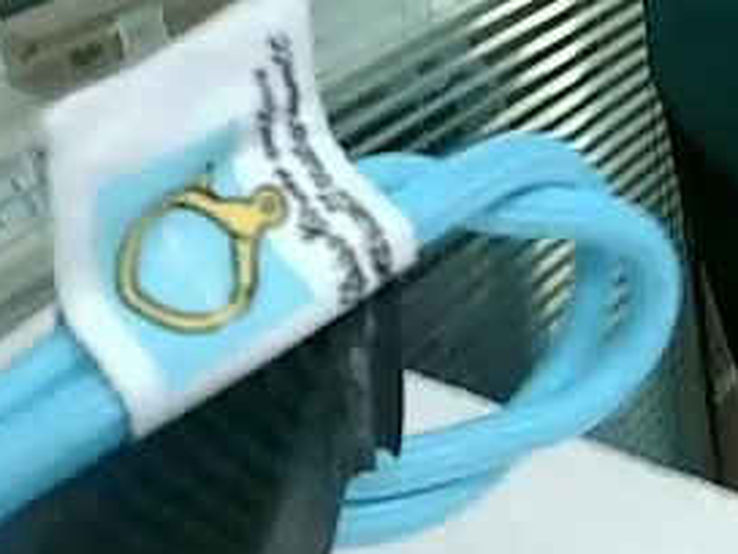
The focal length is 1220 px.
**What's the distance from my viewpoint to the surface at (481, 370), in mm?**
1066 mm

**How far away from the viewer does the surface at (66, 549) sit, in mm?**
91 mm

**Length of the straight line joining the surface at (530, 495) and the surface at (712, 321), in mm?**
765 mm

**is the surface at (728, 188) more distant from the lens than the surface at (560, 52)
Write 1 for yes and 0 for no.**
0

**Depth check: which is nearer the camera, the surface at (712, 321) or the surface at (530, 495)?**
the surface at (530, 495)

